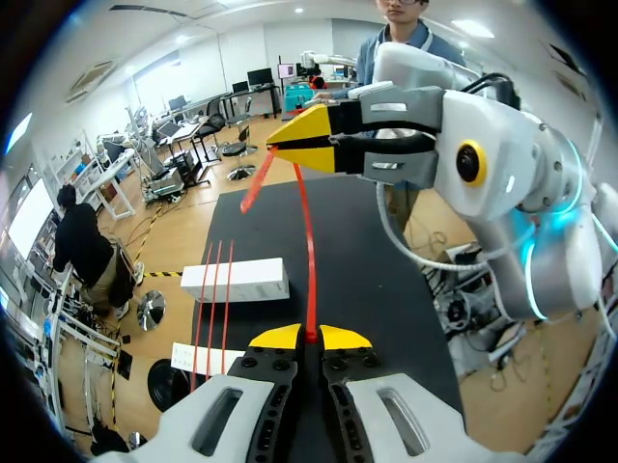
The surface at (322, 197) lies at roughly eighty centimetres from the camera.
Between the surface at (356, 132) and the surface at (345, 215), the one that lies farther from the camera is the surface at (345, 215).
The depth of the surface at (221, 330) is forty-seven centimetres.
